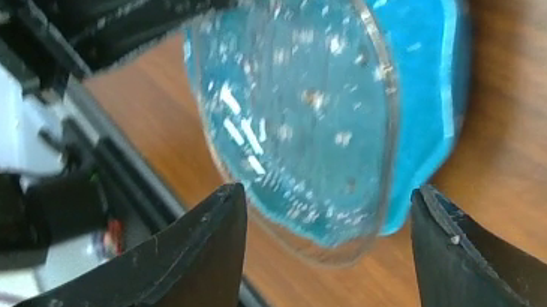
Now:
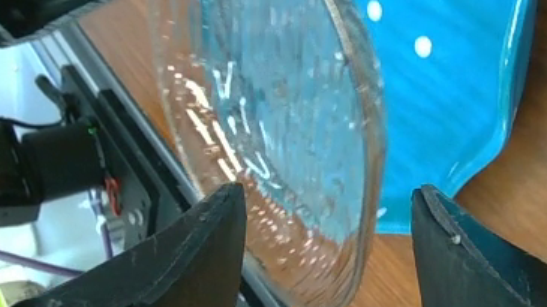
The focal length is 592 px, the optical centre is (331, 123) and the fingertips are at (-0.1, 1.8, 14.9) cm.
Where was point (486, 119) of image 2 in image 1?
[438, 126]
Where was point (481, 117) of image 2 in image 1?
[434, 126]
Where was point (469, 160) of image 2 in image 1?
[424, 162]
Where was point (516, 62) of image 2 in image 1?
[454, 76]
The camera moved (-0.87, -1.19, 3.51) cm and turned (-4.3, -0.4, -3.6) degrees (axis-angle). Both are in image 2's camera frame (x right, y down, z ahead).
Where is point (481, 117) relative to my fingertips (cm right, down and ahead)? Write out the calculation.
Match in image 1: (434, 126)
Lens distortion: small
With the camera's turn undone = (434, 126) rotated by (4.3, 0.4, 3.6) degrees = (439, 88)
Disparity in x = 439 - 481 = -42 px
Pixels from centre = 439 - 331 = 108 px
Depth = (focal length × move right - pixels from centre × move ahead) / disparity = (592 × (-0.87) - 108 × 3.51) / (-42) = (-515.04 - 379.08) / (-42) = -894.12 / (-42) = 21.3 cm
Right of the camera = (x - centre x) × depth / focal length = (481 - 331) × 21.3 / 592 = 5.4 cm
Down from the camera = (y - centre y) × depth / focal length = (117 - 123) × 21.3 / 592 = -0.2 cm
Offset = (right, down, depth) - fingertips = (5.4, -0.2, 21.3) - (-0.1, 1.8, 14.9) = (5.5, -2.0, 6.4) cm
Would closing now pinch that exact spot? no
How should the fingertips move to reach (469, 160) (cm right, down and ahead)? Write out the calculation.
Match in image 1: (424, 162)
Lens distortion: small
With the camera's turn undone = (424, 162) rotated by (4.3, 0.4, 3.6) degrees = (427, 123)
Disparity in x = 427 - 469 = -42 px
Pixels from centre = 427 - 331 = 96 px
Depth = (focal length × move right - pixels from centre × move ahead) / disparity = (592 × (-0.87) - 96 × 3.51) / (-42) = (-515.04 - 336.96) / (-42) = -852 / (-42) = 20.3 cm
Right of the camera = (x - centre x) × depth / focal length = (469 - 331) × 20.3 / 592 = 4.7 cm
Down from the camera = (y - centre y) × depth / focal length = (160 - 123) × 20.3 / 592 = 1.3 cm
Offset = (right, down, depth) - fingertips = (4.7, 1.3, 20.3) - (-0.1, 1.8, 14.9) = (4.8, -0.5, 5.4) cm
Would closing now pinch that exact spot? no
